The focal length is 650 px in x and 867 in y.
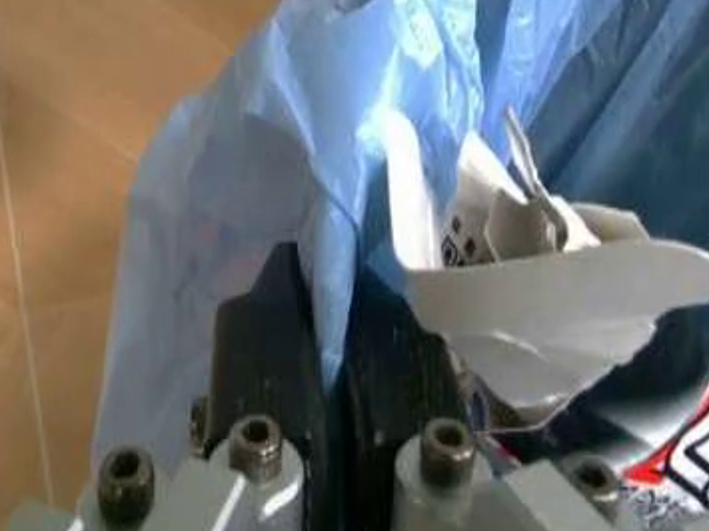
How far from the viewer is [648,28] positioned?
185mm

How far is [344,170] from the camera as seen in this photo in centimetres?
10.4

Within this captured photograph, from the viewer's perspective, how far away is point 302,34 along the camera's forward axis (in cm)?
11.8

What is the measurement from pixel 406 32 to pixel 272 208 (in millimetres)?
35

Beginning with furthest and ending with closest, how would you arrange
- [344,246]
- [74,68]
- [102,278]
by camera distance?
1. [74,68]
2. [102,278]
3. [344,246]

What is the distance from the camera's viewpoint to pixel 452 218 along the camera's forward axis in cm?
13.6

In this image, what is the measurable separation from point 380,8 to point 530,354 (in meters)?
0.05

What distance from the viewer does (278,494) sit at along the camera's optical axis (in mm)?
86

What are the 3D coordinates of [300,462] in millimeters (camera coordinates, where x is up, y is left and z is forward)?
(-21, 8, 90)

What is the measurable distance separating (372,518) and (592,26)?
12.3 cm

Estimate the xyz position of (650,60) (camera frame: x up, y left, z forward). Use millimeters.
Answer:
(42, -80, 192)

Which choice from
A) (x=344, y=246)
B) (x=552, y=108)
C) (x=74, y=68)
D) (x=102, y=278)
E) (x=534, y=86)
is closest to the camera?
(x=344, y=246)

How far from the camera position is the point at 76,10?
0.57 m

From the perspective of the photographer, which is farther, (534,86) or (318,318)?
(534,86)

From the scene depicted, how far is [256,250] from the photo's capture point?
5.17 inches

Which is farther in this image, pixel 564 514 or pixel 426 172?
pixel 426 172

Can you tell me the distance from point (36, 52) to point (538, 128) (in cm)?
47.9

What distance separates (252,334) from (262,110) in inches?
1.20

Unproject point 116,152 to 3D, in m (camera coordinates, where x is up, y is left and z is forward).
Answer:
(0.071, 0.199, 0.518)

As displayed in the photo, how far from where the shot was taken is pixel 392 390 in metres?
0.10

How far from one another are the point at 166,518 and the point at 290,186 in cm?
5.7

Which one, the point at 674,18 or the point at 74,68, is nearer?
the point at 674,18

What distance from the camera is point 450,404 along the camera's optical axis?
99 mm
